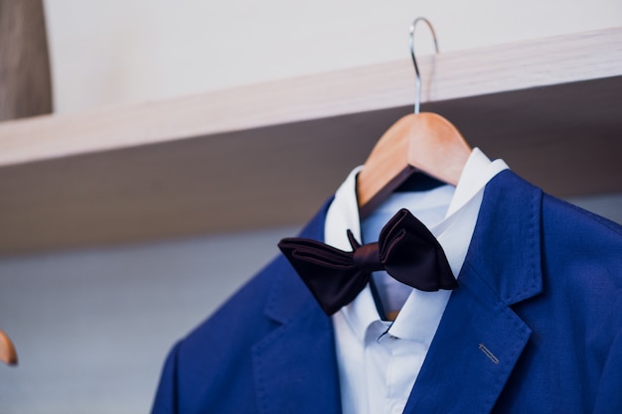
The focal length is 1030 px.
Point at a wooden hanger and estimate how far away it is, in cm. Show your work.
Position in the image: (412, 150)
Edge pixels: (365, 215), (434, 33)
Size in pixels = √((434 − 365)² + (215 − 33)²) = 195 px
Physical size ≈ 14.4 cm
Depth = focal length × physical size ÷ size in pixels = 1030 × 14.4 ÷ 195 = 76.1 cm
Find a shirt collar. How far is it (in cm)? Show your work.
Position in the image: (442, 231)
Edge pixels: (351, 327), (482, 154)
Size in pixels = √((482 − 351)² + (327 − 154)²) = 217 px
Physical size ≈ 15.8 cm
Depth = focal length × physical size ÷ size in pixels = 1030 × 15.8 ÷ 217 = 75.0 cm
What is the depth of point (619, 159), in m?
0.846
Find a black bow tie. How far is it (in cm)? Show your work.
Position in the image: (364, 260)
Edge pixels: (294, 268), (443, 254)
Size in pixels = √((443 − 294)² + (268 − 254)²) = 150 px
Physical size ≈ 10.8 cm
Depth = focal length × physical size ÷ size in pixels = 1030 × 10.8 ÷ 150 = 74.2 cm
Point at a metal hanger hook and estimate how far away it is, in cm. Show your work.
Position in the image: (415, 62)
Edge pixels: (415, 112), (422, 17)
Size in pixels = √((422 − 415)² + (112 − 17)²) = 95 px
Physical size ≈ 6.9 cm
Depth = focal length × physical size ÷ size in pixels = 1030 × 6.9 ÷ 95 = 74.8 cm
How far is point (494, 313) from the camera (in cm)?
71.9
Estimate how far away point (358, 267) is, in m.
0.754
